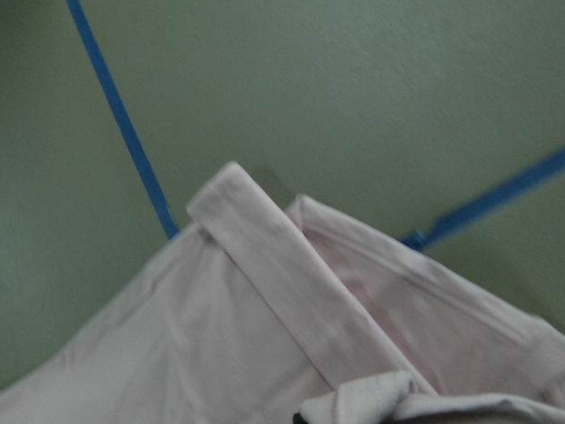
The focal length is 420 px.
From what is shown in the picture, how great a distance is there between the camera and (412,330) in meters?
0.216

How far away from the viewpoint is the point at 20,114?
328mm

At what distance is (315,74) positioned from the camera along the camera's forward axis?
25.8 centimetres

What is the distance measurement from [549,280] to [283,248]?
0.137m

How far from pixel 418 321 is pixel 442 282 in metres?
0.023

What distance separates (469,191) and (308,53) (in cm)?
12.7

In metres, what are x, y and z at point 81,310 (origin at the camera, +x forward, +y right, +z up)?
(0.281, -0.133, -0.066)

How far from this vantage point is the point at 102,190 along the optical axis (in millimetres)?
294

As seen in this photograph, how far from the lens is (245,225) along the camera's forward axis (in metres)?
0.253

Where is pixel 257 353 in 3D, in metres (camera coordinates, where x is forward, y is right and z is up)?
(0.239, -0.014, -0.080)

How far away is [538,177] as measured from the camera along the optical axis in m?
0.214

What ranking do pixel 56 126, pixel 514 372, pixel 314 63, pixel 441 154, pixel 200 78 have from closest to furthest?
pixel 514 372, pixel 441 154, pixel 314 63, pixel 200 78, pixel 56 126

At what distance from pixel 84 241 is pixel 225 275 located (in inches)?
4.32

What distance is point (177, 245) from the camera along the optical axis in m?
0.267

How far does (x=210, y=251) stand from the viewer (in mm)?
259

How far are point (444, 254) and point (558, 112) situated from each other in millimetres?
93

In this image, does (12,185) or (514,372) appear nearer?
(514,372)

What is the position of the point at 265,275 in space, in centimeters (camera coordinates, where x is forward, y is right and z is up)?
(24.5, -1.0, -3.6)

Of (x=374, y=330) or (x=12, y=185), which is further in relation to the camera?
(x=12, y=185)

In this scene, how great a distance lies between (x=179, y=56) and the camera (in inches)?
11.43

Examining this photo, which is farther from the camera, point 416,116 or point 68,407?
point 68,407

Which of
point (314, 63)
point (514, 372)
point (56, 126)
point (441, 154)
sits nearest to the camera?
point (514, 372)

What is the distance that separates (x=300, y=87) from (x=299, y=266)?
0.109m
